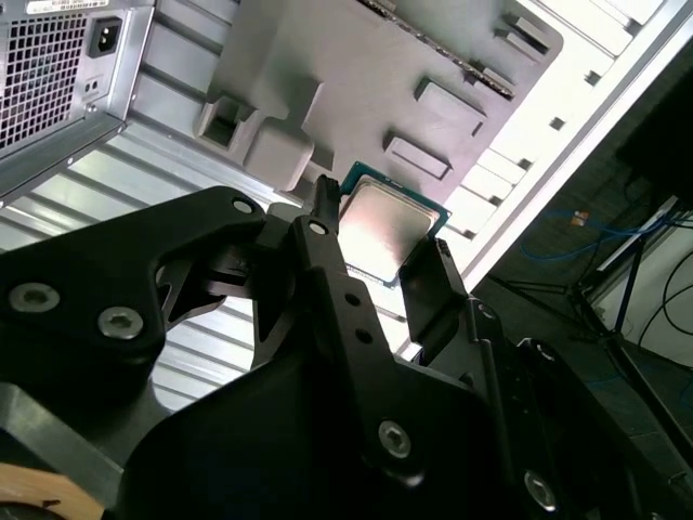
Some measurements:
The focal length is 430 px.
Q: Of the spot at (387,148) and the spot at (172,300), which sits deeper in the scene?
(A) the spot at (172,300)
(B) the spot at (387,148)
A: B
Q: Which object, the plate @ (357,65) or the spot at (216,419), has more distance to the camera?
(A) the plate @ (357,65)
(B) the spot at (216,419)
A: A
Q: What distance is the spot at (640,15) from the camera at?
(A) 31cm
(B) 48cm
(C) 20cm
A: A
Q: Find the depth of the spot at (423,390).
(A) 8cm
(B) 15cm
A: A
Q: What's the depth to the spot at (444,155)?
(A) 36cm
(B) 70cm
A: A
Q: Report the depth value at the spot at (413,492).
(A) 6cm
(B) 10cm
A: A
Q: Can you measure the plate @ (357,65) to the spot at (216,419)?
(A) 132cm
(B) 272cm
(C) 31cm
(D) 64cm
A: C
